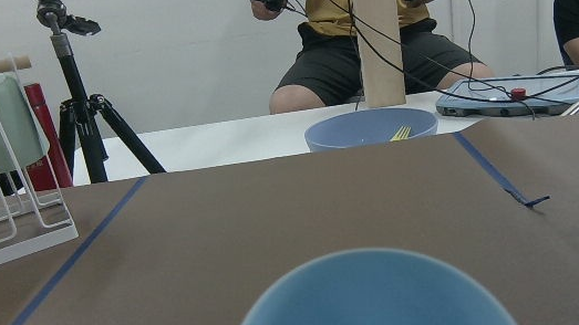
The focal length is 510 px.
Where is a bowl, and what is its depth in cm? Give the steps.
Pixel: (360, 127)
Edges: (304, 136), (435, 117)
Size in the image = sqrt((435 - 304)^2 + (136 - 117)^2) = 132 px
Actual size: about 19.6 cm
Distance = focal length * actual size / size in the image = 510 * 19.6 / 132 = 75.7 cm
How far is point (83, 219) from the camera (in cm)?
55.0
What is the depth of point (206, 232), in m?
0.480
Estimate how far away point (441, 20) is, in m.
2.433
